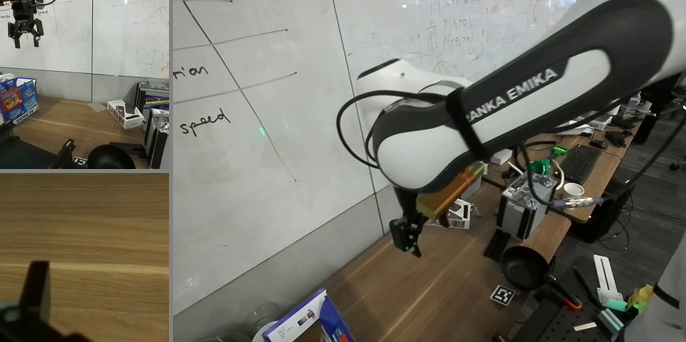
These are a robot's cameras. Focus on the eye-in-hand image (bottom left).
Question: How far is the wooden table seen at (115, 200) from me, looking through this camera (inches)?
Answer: 24.1

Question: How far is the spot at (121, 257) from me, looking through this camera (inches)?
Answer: 24.9

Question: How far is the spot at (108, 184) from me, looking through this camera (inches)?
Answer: 23.9

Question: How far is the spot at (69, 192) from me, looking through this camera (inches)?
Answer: 24.1

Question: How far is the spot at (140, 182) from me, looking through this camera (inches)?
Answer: 23.7

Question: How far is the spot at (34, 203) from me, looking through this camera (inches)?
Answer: 24.4

